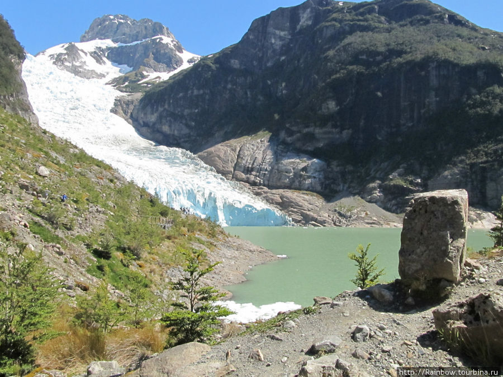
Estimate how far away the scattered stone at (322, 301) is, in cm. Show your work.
Endpoints: (313, 300), (332, 300)
Actual size: about 33.7 cm
Size in pixels = 332 - 313 = 19 px
Focal length: about 340 px
Distance = focal length * actual size / size in pixels = 340 * 33.7 / 19 = 603.1 cm
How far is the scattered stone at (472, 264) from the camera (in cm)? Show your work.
Endpoints: (464, 262), (481, 266)
Actual size: about 29.8 cm
Size in pixels = sqrt((481 - 464)^2 + (266 - 262)^2) = 17 px
Distance = focal length * actual size / size in pixels = 340 * 29.8 / 17 = 596.0 cm
